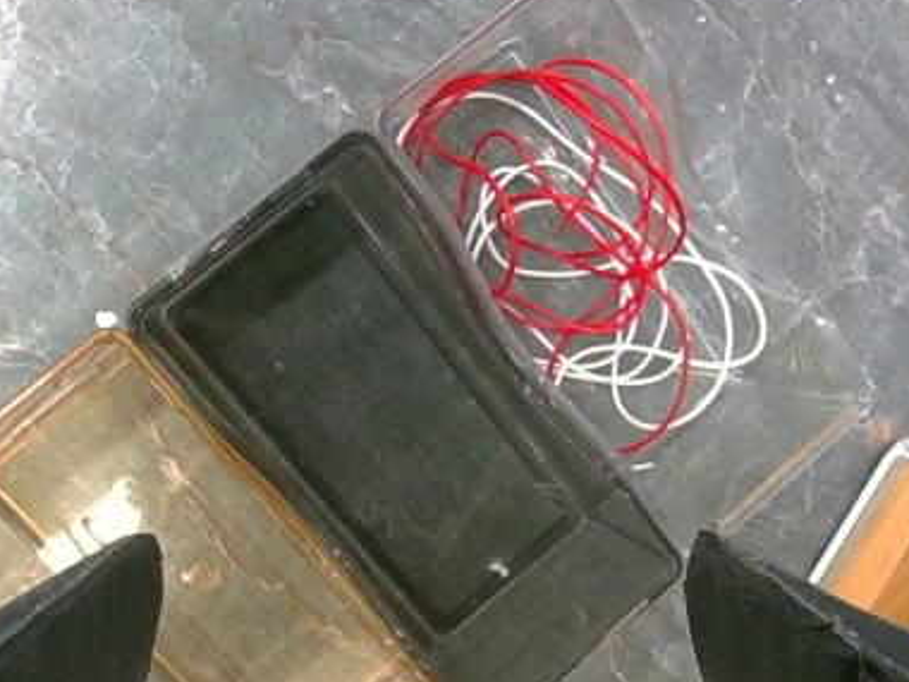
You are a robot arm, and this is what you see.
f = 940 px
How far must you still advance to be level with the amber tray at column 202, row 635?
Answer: 7.2 cm
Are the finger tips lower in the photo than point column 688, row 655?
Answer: No
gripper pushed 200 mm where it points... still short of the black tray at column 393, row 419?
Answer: No
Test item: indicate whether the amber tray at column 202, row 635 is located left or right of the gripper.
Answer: Left
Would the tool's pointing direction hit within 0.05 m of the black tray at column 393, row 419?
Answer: No
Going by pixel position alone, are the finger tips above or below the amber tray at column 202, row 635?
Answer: Above
